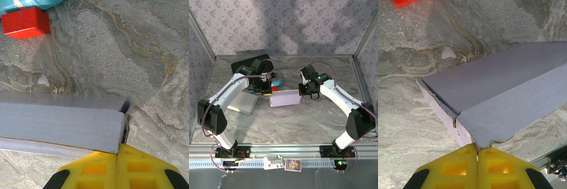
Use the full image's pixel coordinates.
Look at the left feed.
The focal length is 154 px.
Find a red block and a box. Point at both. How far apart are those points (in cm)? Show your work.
Red block: pixel (24, 22), depth: about 22.0 cm
Box: pixel (55, 124), depth: about 9.4 cm
Gap across the image: about 15.5 cm
Depth gap = 22.0 - 9.4 = 12.6 cm
Straight-line distance = sqrt(gap across the image^2 + depth gap^2) = sqrt(15.5^2 + 12.6^2) = 20.0 cm
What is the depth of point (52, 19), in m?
0.244
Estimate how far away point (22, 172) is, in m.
0.275
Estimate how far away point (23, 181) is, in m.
0.275
